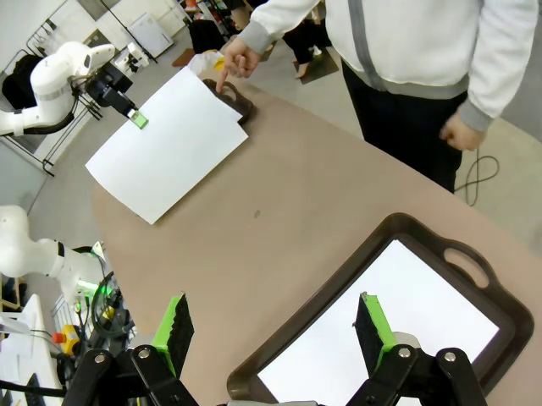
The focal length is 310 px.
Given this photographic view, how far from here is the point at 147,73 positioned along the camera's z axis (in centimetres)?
356.3

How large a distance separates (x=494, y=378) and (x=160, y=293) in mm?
615

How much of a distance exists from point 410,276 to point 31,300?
1407mm

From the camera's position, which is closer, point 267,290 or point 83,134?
point 267,290

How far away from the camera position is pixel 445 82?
46.8cm

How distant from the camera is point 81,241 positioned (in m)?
2.446

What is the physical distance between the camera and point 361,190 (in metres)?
0.510

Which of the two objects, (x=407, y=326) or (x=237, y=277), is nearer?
(x=407, y=326)

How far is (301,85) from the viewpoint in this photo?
6.802 feet

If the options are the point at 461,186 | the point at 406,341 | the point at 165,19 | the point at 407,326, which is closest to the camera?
the point at 406,341

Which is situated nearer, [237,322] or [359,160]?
[237,322]

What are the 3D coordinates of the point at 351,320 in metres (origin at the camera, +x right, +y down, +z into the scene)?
(0.114, 0.156, 0.416)

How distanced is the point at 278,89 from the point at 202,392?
83.27 inches

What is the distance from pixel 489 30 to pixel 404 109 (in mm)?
302

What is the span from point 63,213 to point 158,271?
122.70 inches

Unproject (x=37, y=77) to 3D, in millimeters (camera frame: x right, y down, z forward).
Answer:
(-507, -292, 465)

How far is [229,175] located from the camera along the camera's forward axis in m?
0.656

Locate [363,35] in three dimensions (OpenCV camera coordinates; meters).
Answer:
(0.167, -0.327, 0.476)

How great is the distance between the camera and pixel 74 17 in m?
2.775

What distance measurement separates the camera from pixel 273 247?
533mm

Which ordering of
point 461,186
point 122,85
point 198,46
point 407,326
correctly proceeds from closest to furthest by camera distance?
point 407,326
point 122,85
point 461,186
point 198,46

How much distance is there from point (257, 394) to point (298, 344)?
0.106 meters

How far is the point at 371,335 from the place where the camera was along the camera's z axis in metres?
0.118
